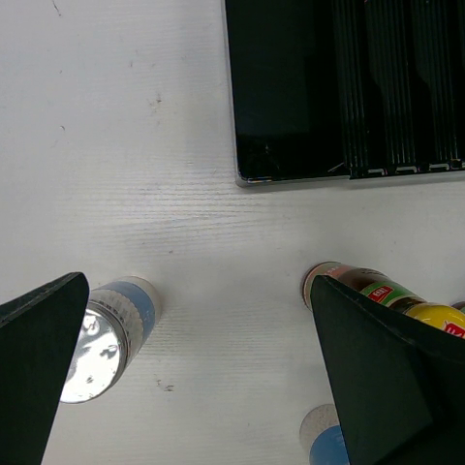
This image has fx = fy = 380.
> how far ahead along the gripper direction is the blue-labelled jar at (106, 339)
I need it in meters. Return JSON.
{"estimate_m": 0.009}
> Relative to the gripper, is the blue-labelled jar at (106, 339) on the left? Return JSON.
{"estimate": true}
